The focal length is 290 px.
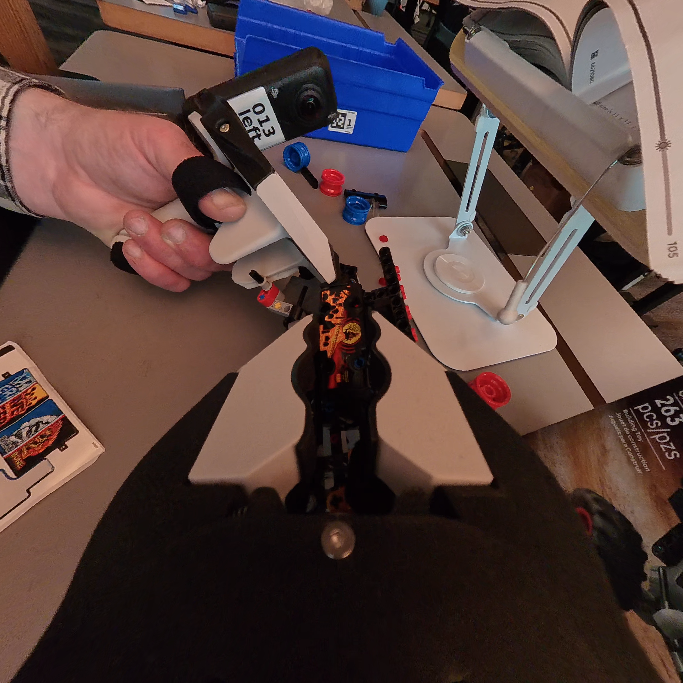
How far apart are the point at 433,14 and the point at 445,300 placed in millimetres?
5003

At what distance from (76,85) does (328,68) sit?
376mm

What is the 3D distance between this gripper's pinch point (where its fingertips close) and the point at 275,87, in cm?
17.5

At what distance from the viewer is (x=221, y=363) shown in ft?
0.725

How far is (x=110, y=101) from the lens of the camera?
36.4 centimetres

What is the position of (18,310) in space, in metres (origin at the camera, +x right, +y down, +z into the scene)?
(-0.235, -0.023, 0.209)

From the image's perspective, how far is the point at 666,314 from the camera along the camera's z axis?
5.996 feet

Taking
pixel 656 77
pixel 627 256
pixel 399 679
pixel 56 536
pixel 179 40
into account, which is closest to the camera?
pixel 399 679

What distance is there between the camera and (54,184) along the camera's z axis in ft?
0.589

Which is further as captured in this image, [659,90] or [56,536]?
[56,536]

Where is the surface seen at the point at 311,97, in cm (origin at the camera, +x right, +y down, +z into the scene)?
(-2.2, -17.8, 20.9)

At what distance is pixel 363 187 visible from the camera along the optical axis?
1.354ft

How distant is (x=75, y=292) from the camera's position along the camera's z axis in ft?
0.743

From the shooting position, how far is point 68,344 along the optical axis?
0.668ft

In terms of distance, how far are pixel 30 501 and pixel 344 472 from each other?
173mm

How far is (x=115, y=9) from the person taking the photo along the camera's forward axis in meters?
0.501

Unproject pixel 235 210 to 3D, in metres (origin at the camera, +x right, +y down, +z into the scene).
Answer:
(-0.059, -0.073, 0.160)

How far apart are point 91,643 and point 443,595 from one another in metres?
0.049

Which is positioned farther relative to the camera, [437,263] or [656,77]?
[437,263]

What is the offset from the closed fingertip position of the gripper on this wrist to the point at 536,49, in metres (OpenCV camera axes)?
(0.123, -0.169, 0.028)

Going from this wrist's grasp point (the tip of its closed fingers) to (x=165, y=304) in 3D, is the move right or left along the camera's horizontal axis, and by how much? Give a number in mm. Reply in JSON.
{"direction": "left", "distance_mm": 147}

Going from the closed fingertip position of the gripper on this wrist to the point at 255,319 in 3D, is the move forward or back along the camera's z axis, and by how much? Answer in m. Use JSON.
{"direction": "forward", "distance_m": 0.097}

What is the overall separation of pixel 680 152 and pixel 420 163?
1.534 feet

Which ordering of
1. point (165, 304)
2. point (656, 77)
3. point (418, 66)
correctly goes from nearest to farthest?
point (656, 77), point (165, 304), point (418, 66)

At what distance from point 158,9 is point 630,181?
0.829 meters

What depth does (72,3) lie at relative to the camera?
252.3cm

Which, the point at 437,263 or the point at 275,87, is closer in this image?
the point at 275,87
